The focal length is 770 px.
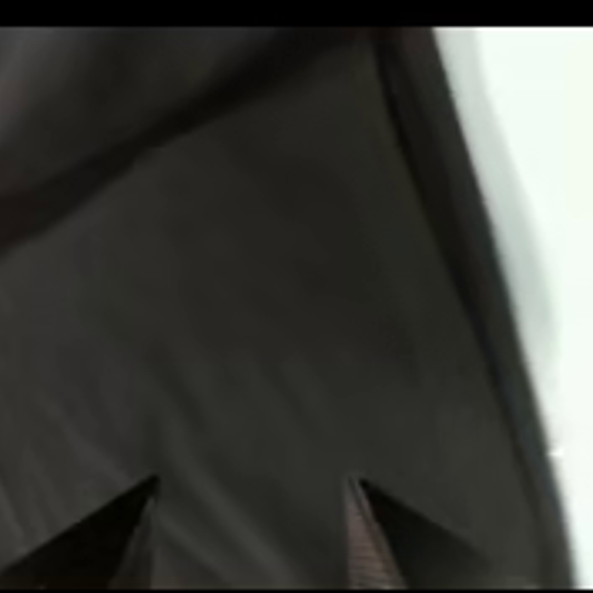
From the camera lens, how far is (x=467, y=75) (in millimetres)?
187

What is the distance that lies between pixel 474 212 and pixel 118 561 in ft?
0.389

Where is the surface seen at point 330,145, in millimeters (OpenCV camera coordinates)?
(9, -42, 219)

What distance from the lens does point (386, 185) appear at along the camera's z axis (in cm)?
21.0

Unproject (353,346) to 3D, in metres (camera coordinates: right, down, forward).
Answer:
(0.017, 0.015, 0.236)

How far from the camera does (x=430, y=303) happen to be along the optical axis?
0.699 ft

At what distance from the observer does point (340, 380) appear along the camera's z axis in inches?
9.61

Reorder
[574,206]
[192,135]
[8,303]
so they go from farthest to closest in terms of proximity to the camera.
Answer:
1. [8,303]
2. [192,135]
3. [574,206]

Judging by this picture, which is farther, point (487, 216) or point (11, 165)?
point (11, 165)

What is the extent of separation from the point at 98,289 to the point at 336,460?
0.126m

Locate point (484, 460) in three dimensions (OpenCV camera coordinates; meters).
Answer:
(0.053, 0.046, 0.218)

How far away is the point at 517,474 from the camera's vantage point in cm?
21.2

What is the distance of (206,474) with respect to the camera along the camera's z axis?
1.006ft

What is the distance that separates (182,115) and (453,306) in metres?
0.109

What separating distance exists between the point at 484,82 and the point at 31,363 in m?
0.263

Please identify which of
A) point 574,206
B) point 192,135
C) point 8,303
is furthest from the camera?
point 8,303

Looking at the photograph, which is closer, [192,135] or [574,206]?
[574,206]

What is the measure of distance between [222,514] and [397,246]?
0.151m

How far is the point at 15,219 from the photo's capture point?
0.339 metres

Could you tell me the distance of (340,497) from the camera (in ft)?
0.854

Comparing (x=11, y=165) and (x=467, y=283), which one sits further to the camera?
(x=11, y=165)

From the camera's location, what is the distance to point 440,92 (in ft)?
0.632

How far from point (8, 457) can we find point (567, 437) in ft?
0.941
